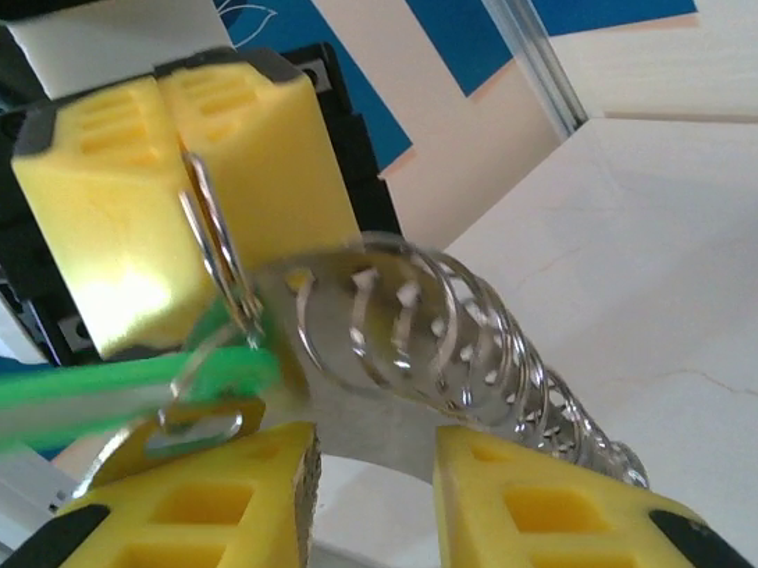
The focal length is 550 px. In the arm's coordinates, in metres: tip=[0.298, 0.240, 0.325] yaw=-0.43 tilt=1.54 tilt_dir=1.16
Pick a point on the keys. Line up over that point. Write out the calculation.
Keys: at (59, 409)
Where the gripper would land: (376, 448)
Offset right in the picture ~ -0.015 m
Offset up in the picture ~ -0.019 m (measured in the arm's xy plane; from this camera angle, the point appears above the landing spot)
Picture right, in the arm's axes = (cos(yaw), sin(yaw)) = (cos(-0.43), sin(-0.43)) = (0.909, -0.417)
Picture up, in the arm's axes = (-sin(yaw), cos(yaw)) = (0.417, 0.909)
Move = offset right * picture right + offset up * picture up = -0.015 * (0.909, -0.417) + (-0.019) * (0.417, 0.909) = (-0.022, -0.011) m
Goal = tip + move = (0.298, 0.240) + (-0.022, -0.011) = (0.276, 0.229) m
Length of the move = sqrt((-0.022)**2 + (-0.011)**2) = 0.025 m
Lined up already (within 0.02 m)? 0.025 >= 0.02, so no
